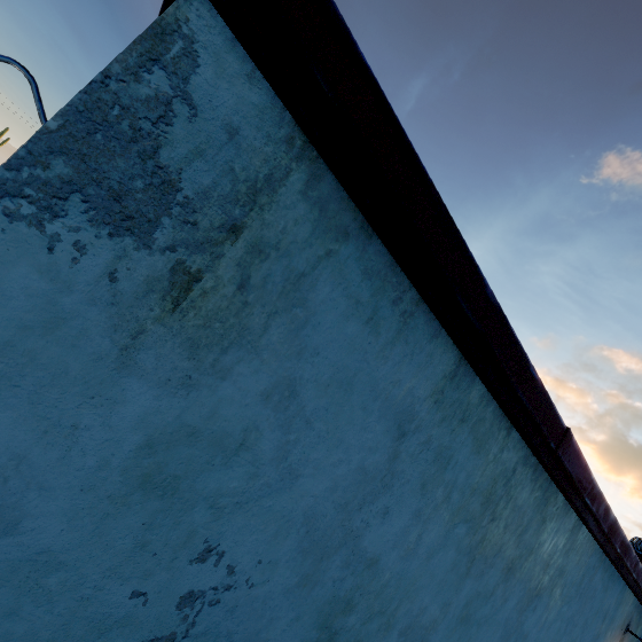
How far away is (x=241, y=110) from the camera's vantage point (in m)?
1.03

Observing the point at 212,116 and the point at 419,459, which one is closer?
the point at 212,116

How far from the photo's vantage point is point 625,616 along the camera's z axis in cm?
497

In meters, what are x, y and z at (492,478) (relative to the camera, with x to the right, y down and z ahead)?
(1.04, 0.96, 2.27)

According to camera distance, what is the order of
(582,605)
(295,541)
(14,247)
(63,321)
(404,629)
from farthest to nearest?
(582,605), (404,629), (295,541), (63,321), (14,247)

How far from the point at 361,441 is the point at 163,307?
1.01m

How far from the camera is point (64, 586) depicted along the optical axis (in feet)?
3.44

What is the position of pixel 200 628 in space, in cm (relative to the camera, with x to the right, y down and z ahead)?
(-45, 114, 134)

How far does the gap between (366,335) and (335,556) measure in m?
1.03

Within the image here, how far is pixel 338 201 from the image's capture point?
1.27 metres

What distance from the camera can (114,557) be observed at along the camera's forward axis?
1110 mm

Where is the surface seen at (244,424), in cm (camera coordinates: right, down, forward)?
(-27, 36, 126)

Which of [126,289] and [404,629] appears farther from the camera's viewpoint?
[404,629]

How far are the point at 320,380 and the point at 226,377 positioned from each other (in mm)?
372

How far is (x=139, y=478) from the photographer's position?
3.61 ft

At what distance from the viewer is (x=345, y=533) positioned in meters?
1.66

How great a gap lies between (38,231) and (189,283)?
0.37m

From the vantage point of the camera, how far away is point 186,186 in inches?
39.2

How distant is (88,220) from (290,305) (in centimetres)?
63

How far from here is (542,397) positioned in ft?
7.20

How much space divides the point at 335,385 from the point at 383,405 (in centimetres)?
30

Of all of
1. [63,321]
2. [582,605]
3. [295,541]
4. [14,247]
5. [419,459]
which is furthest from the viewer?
[582,605]

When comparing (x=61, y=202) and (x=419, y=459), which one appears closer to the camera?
(x=61, y=202)
